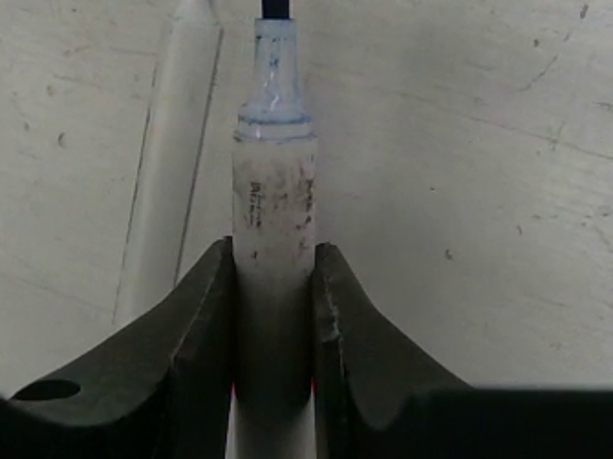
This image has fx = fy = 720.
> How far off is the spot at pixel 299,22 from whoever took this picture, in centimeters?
Somewhere near 15.2 centimeters.
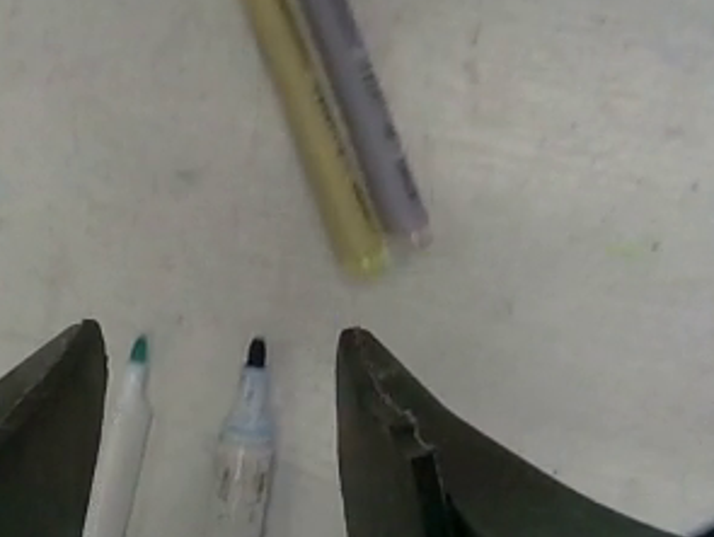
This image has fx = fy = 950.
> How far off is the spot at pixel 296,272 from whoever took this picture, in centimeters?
Somewhere near 25.2 centimeters.
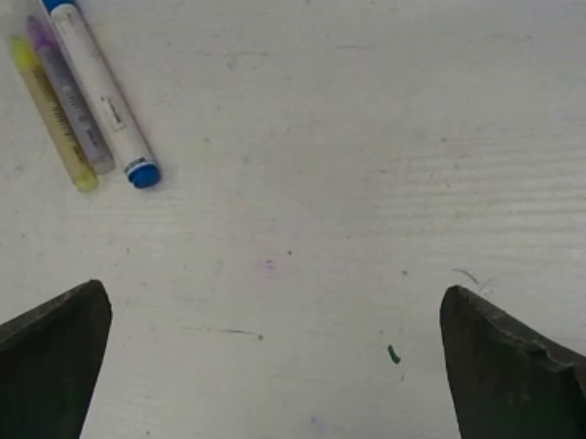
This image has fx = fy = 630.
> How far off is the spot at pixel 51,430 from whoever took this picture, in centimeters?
Somewhere near 11.7 centimeters.
